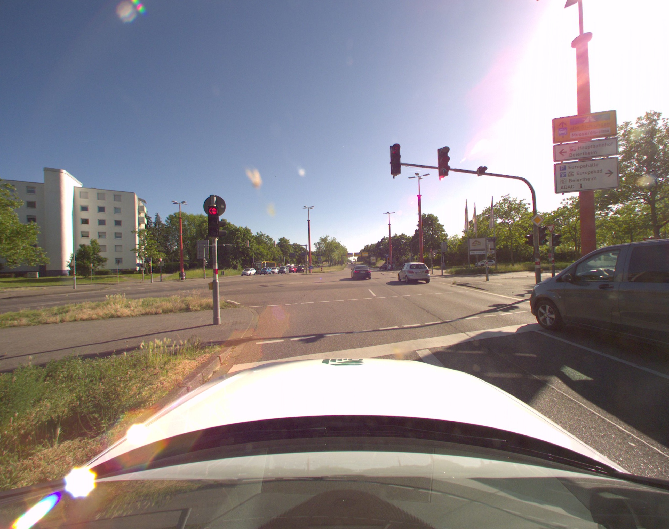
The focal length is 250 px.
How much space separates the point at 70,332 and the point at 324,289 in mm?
10955

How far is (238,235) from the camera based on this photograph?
6305 centimetres

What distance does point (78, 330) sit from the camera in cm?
681

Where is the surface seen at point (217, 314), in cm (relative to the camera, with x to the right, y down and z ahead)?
(-405, 170, 836)

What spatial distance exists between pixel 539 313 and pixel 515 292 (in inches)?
310

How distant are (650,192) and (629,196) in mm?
2945

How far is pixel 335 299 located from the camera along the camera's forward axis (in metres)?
11.2

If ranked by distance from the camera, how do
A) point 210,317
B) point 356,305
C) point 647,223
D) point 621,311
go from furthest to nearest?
point 647,223 → point 356,305 → point 210,317 → point 621,311

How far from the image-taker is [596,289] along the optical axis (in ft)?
15.0

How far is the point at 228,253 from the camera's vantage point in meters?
63.1

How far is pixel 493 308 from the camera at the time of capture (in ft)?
27.6

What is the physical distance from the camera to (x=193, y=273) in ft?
174

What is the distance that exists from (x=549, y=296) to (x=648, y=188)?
27.4 m

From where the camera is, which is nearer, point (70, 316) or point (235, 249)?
point (70, 316)

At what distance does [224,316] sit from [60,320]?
211 inches

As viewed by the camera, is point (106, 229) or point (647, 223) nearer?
point (647, 223)

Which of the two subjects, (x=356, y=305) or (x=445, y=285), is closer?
(x=356, y=305)

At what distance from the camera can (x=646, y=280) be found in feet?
12.7

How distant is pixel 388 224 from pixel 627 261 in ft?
170

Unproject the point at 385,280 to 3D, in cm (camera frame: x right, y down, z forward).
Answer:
(414, 156, 2222)

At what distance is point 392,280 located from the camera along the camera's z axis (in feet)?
72.7

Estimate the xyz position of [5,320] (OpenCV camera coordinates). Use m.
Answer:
(-10.71, 1.84, 8.04)

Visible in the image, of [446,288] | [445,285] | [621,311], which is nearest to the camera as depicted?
[621,311]
